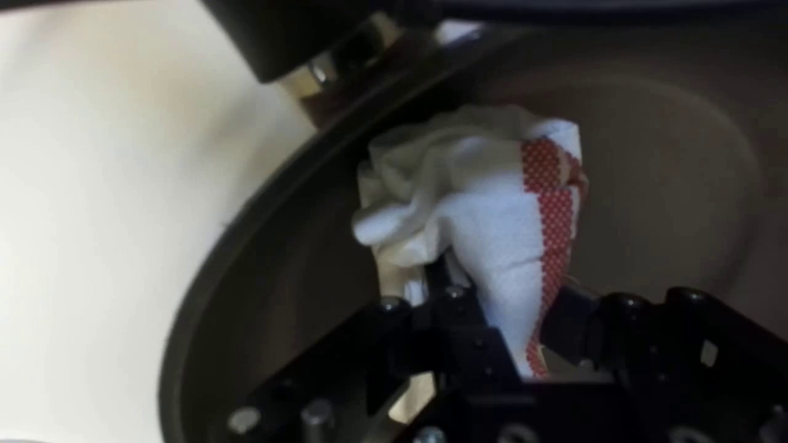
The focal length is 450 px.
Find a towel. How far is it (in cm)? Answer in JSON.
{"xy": [474, 183], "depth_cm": 13.1}
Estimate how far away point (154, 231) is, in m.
0.175
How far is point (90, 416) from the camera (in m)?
0.225
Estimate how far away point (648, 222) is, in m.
0.230
